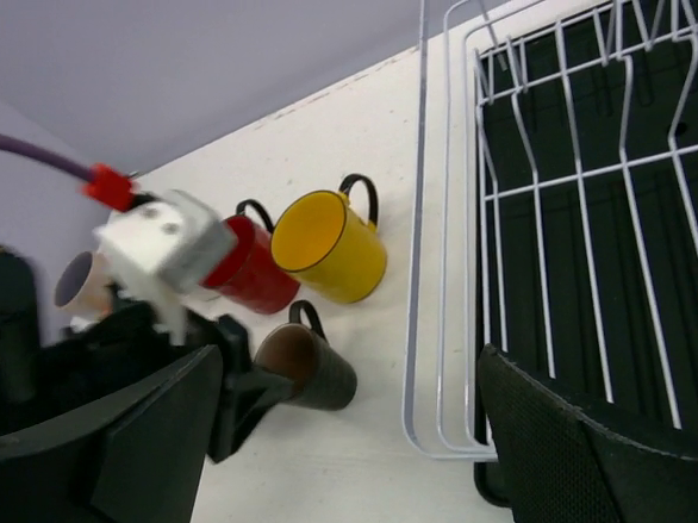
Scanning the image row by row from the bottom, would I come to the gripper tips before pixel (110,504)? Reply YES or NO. NO
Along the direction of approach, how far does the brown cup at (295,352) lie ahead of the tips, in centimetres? approx. 14.4 cm
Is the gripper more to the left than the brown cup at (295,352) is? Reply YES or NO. NO
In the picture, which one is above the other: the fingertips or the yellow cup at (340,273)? the yellow cup at (340,273)
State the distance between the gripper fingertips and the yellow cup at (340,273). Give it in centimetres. approx. 28.3 cm
